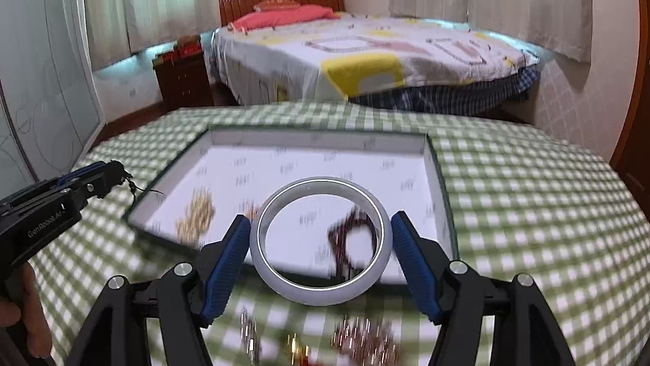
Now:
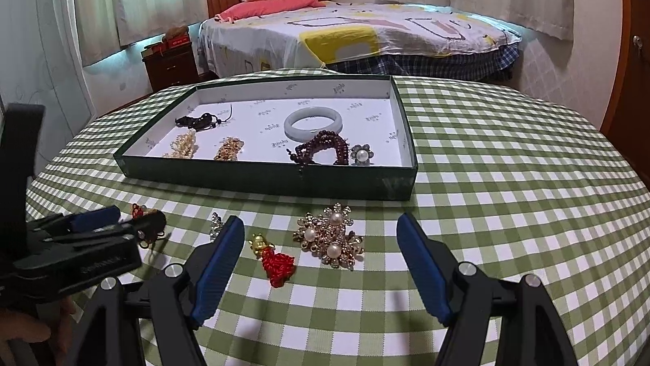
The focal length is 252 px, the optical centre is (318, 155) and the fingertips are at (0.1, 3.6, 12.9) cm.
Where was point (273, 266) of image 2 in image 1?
out of view
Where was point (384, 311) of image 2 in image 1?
out of view
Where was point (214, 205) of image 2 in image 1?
[240, 296]
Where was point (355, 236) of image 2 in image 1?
[391, 343]
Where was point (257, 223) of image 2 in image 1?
[289, 323]
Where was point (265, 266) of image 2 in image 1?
out of view
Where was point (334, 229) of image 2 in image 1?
[372, 344]
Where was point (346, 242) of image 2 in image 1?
[383, 352]
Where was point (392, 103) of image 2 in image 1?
[428, 165]
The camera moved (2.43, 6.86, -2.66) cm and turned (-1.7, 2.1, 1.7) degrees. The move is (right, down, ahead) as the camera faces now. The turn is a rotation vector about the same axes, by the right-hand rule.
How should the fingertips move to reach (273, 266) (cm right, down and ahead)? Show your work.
Match in image 1: out of view, so can't triangulate
Depth ≈ 14.5 cm
Right of the camera ≈ -2.8 cm
Down from the camera ≈ 6.9 cm
From the fingertips = (right, down, depth) − fingertips = (-2.8, 6.9, 14.5) − (0.1, 3.6, 12.9) = (-2.9, 3.3, 1.6) cm
Is that point where the fingertips would close? no
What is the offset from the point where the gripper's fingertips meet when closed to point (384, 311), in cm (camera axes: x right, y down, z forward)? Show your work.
Match in image 1: out of view, so can't triangulate
Depth ≈ 12.2 cm
Right of the camera ≈ 3.8 cm
Down from the camera ≈ 9.0 cm
From the fingertips = (right, down, depth) − fingertips = (3.8, 9.0, 12.2) − (0.1, 3.6, 12.9) = (3.7, 5.4, -0.7) cm
Is that point where the fingertips would close? no
